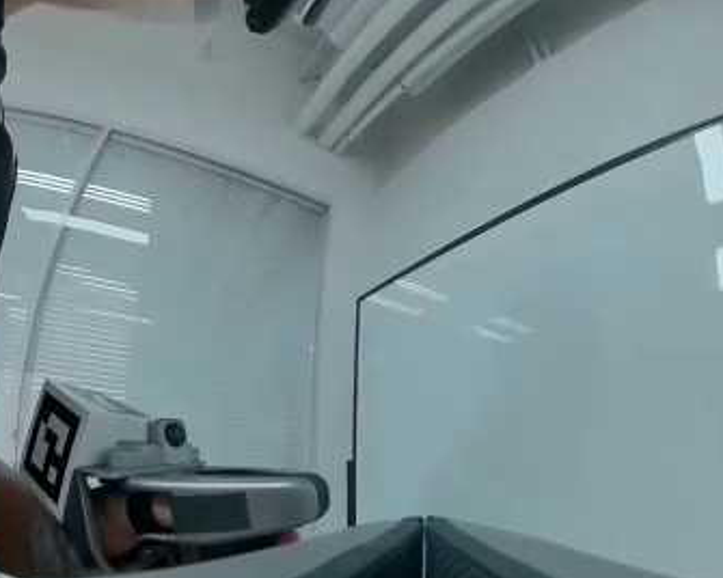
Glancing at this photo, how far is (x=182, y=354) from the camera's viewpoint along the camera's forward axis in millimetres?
1228

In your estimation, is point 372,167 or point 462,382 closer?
point 462,382

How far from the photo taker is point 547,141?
105.9cm

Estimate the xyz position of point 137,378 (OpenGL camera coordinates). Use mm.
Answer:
(-857, -297, -1118)

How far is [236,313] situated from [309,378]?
428mm

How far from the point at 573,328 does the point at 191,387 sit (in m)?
1.301

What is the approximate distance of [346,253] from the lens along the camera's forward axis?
1.778m

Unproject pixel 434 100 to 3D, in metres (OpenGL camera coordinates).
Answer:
(0.393, 1.135, -1.842)

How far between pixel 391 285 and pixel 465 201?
55.9 cm

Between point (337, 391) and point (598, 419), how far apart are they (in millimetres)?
1219

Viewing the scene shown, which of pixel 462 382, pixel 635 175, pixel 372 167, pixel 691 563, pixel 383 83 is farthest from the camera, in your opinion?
pixel 372 167

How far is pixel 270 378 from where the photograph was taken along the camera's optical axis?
1372mm

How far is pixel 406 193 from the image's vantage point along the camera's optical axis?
1.784 metres

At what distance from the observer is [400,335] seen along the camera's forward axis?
3.212 feet

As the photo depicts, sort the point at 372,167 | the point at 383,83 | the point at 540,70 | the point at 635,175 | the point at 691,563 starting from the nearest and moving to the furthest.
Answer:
the point at 691,563
the point at 635,175
the point at 540,70
the point at 383,83
the point at 372,167

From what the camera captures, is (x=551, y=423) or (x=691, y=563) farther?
(x=551, y=423)

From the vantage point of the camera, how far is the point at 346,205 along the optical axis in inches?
74.13

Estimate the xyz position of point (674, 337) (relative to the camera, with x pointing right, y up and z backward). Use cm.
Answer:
(47.7, -5.2, -36.1)

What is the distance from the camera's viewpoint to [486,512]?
544mm

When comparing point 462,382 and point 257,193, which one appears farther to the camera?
point 257,193

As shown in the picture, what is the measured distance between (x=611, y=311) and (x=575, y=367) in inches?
4.78

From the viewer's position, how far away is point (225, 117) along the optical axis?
5.444ft

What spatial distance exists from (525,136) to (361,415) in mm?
1218
